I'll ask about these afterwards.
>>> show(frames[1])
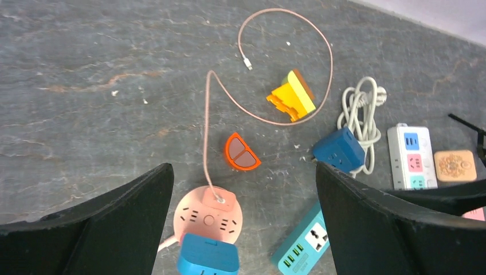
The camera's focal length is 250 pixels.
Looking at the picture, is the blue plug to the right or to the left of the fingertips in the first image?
Right

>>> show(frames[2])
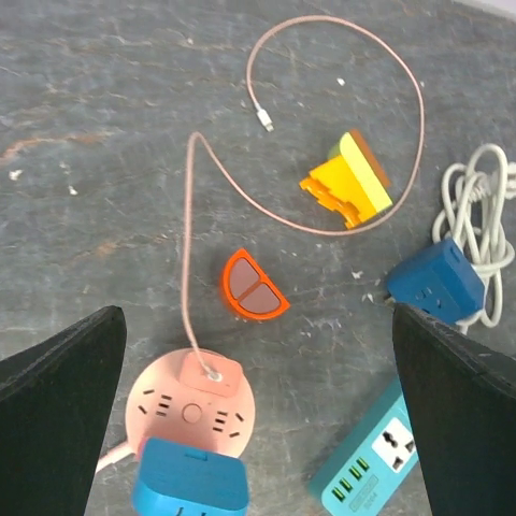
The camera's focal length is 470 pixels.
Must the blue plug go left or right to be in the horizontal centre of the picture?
Left

